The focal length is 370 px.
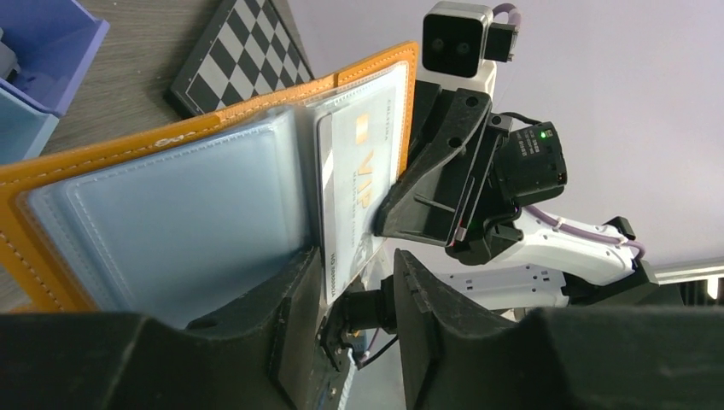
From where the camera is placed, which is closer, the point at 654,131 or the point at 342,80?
the point at 342,80

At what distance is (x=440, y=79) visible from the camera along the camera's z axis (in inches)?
10.44

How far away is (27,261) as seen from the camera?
0.087 meters

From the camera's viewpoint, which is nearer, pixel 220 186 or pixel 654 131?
pixel 220 186

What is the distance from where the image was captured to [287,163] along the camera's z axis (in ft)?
0.384

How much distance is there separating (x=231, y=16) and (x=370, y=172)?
0.394m

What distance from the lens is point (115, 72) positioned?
0.985ft

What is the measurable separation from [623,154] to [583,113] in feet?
0.395

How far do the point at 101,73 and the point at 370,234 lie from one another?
26.3 cm

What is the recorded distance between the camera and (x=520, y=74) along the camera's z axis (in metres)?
0.689

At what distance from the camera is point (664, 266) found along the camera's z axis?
0.806 meters

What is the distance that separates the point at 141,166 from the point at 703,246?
104.1cm

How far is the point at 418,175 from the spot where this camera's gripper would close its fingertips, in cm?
7.0

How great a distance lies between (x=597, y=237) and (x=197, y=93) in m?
0.467

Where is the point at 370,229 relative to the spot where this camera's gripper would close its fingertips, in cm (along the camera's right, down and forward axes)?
(0.7, -0.7, 3.3)

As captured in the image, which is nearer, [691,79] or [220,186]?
[220,186]

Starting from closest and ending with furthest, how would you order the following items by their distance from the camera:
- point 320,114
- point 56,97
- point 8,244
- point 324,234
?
1. point 8,244
2. point 320,114
3. point 324,234
4. point 56,97

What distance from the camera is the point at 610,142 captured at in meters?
0.716

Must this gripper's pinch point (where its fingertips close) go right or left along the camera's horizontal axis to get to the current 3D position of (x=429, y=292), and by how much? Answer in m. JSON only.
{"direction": "right", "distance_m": 0.020}

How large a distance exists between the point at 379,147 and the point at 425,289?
0.273 feet

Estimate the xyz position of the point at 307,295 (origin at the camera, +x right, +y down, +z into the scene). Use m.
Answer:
(-0.015, 0.025, 0.101)

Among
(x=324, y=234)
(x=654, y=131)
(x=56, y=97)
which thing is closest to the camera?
(x=324, y=234)

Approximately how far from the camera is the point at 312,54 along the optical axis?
73.6cm

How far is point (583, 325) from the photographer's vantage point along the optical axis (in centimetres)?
3.3

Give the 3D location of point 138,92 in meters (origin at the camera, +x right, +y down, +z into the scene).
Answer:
(-0.195, -0.099, 0.319)

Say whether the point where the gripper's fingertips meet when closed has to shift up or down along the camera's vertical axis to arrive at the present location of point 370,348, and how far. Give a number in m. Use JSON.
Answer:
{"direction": "down", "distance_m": 0.240}

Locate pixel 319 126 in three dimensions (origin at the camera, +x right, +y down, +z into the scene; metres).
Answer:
(-0.014, -0.026, 0.119)
